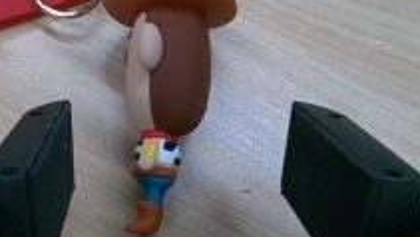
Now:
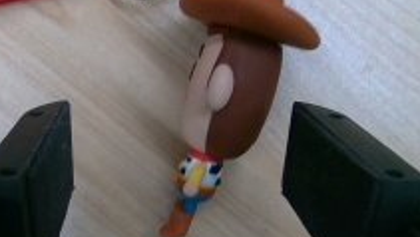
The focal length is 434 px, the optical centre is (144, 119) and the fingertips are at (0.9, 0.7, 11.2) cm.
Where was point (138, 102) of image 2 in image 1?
[85, 116]
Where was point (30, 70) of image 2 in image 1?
out of view
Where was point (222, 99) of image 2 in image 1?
[154, 53]
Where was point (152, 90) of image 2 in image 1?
[97, 104]
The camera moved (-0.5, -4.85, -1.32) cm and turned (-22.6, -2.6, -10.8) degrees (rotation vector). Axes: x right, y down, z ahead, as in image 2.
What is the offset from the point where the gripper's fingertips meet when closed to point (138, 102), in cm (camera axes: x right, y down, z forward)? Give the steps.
Same point in image 1: (85, 116)
Lens distortion: small
Without the rotation = (85, 116) rotated by (22.6, 2.6, 10.8) degrees = (120, -74)
Shift in y = -74 − 102 = -176 px
Pixels from centre = -74 − 119 = -193 px
Depth = (focal length × move down − pixels from centre × move ahead) ÷ shift = (434 × (-4.85) − (-193) × (-1.32)) ÷ (-176) = (-2104.9 − 254.76) ÷ (-176) = -2359.66 ÷ (-176) = 13.4 cm
Right of the camera = (x − centre x) × depth ÷ focal length = (138 − 144) × 13.4 ÷ 434 = -0.2 cm
Down from the camera = (y − centre y) × depth ÷ focal length = (102 − 119) × 13.4 ÷ 434 = -0.5 cm
From the fingertips = (right, down, depth) − fingertips = (-0.2, -0.5, 13.4) − (0.9, 0.7, 11.2) = (-1.1, -1.2, 2.2) cm
Between the fingers? no
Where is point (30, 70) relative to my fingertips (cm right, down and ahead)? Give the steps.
Same point in image 1: out of view, so can't triangulate
Depth by eye ≈ 13.1 cm
Right of the camera = (x − centre x) × depth ÷ focal length = (30 − 144) × 13.1 ÷ 434 = -3.4 cm
Down from the camera = (y − centre y) × depth ÷ focal length = (70 − 119) × 13.1 ÷ 434 = -1.5 cm
From the fingertips = (right, down, depth) − fingertips = (-3.4, -1.5, 13.1) − (0.9, 0.7, 11.2) = (-4.3, -2.2, 1.9) cm
Between the fingers? no
